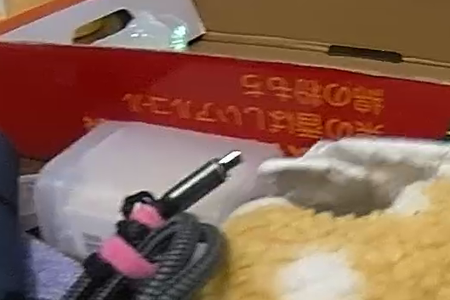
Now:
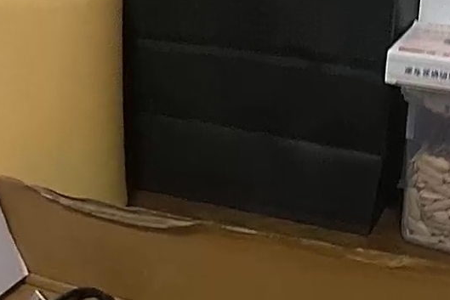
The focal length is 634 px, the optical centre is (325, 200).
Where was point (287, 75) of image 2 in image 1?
out of view
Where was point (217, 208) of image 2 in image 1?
hidden
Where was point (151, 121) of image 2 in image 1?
out of view
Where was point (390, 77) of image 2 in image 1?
out of view
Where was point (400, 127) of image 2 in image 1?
out of view
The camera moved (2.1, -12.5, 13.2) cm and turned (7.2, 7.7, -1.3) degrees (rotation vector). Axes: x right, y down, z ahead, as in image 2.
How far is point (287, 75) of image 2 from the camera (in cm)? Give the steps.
In image 1: out of view, so can't triangulate
Depth ≈ 46.1 cm
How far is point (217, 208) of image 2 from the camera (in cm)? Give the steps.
In image 1: hidden, so can't triangulate
Depth ≈ 50.9 cm
